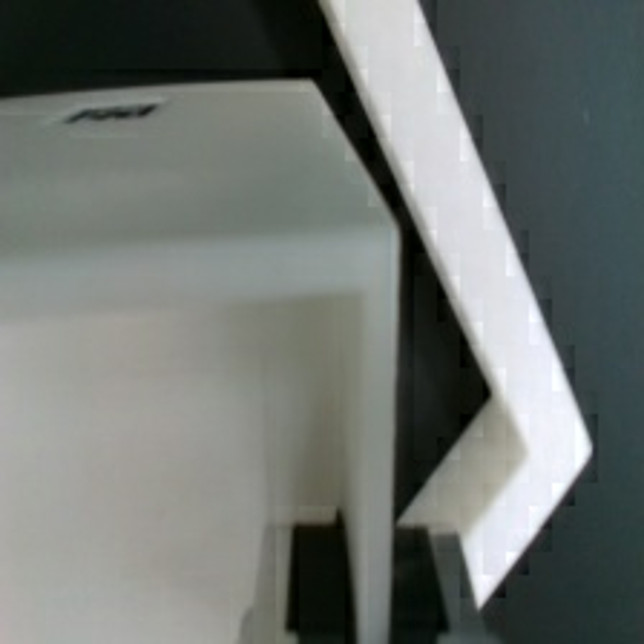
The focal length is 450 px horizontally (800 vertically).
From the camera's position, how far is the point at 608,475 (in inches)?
8.43

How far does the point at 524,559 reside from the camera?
0.715ft

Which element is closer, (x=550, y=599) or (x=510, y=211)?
(x=510, y=211)

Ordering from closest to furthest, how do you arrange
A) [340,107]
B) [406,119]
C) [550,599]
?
[406,119], [340,107], [550,599]

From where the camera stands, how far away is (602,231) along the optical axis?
0.19 m

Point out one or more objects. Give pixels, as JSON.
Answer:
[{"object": "thin white wall", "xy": [386, 403]}]

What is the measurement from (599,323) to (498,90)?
77mm

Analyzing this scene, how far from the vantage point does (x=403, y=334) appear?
7.33 inches

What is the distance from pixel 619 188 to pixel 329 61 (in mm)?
124

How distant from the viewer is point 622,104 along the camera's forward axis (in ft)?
0.59

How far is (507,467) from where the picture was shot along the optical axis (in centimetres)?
17.5

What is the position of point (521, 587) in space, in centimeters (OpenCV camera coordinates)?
(9.5, 7.4, 22.1)

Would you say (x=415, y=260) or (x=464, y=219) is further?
(x=415, y=260)

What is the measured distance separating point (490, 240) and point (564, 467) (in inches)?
2.48

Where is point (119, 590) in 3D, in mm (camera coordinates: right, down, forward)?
(-63, 47, 139)

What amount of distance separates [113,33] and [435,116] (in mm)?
108

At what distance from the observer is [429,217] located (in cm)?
15.1

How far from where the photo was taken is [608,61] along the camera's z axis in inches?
6.94
